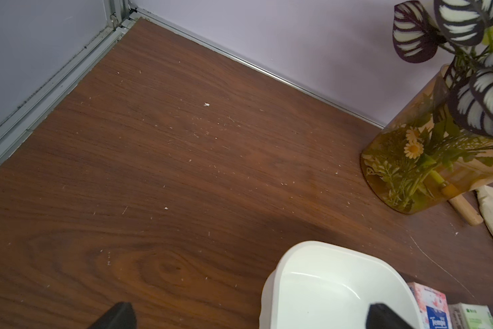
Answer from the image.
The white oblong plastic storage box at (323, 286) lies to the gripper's right.
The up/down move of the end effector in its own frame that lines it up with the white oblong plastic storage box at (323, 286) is 141 millimeters down.
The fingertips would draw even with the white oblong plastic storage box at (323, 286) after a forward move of 127 millimeters.
